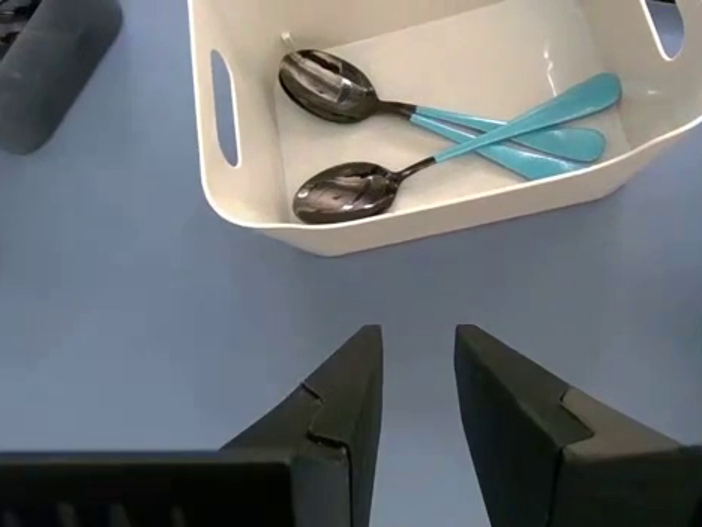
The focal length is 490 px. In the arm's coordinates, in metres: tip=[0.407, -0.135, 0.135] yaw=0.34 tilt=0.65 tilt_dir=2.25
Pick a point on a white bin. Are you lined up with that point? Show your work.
White bin: pixel (494, 53)
Where the gripper would land if it went straight down: (476, 372)
Error right in the image ≈ 0.018 m
Error up in the image ≈ 0.172 m
Image right, in the arm's axes = (cos(yaw), sin(yaw)) = (cos(0.34), sin(0.34)) = (0.943, 0.333)
Image up, in the arm's axes = (-sin(yaw), cos(yaw)) = (-0.333, 0.943)
Move = error right * image right + error up * image up = 0.018 * (0.943, 0.333) + 0.172 * (-0.333, 0.943) = (-0.040, 0.168) m
Goal = tip + move = (0.407, -0.135) + (-0.040, 0.168) = (0.367, 0.033) m
Length of the move = sqrt((-0.040)^2 + 0.168^2) = 0.173 m
Lined up (within 0.02 m)? 0.173 >= 0.02, so no
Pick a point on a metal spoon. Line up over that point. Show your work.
Metal spoon: pixel (350, 192)
Where the gripper would land if it went straight down: (476, 372)
Error right in the image ≈ -0.056 m
Error up in the image ≈ 0.088 m
Image right, in the arm's axes = (cos(yaw), sin(yaw)) = (cos(0.34), sin(0.34)) = (0.943, 0.333)
Image up, in the arm's axes = (-sin(yaw), cos(yaw)) = (-0.333, 0.943)
Move = error right * image right + error up * image up = -0.056 * (0.943, 0.333) + 0.088 * (-0.333, 0.943) = (-0.082, 0.064) m
Goal = tip + move = (0.407, -0.135) + (-0.082, 0.064) = (0.325, -0.071) m
Length of the move = sqrt((-0.082)^2 + 0.064^2) = 0.104 m
Already lined up (within 0.02 m)? 0.104 >= 0.02, so no
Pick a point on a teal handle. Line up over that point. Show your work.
Teal handle: pixel (593, 95)
Where the gripper would land if it went straight down: (476, 372)
Error right in the image ≈ 0.065 m
Error up in the image ≈ 0.135 m
Image right, in the arm's axes = (cos(yaw), sin(yaw)) = (cos(0.34), sin(0.34)) = (0.943, 0.333)
Image up, in the arm's axes = (-sin(yaw), cos(yaw)) = (-0.333, 0.943)
Move = error right * image right + error up * image up = 0.065 * (0.943, 0.333) + 0.135 * (-0.333, 0.943) = (0.016, 0.149) m
Goal = tip + move = (0.407, -0.135) + (0.016, 0.149) = (0.423, 0.014) m
Length of the move = sqrt(0.016^2 + 0.149^2) = 0.150 m
Already lined up (within 0.02 m)? 0.150 >= 0.02, so no
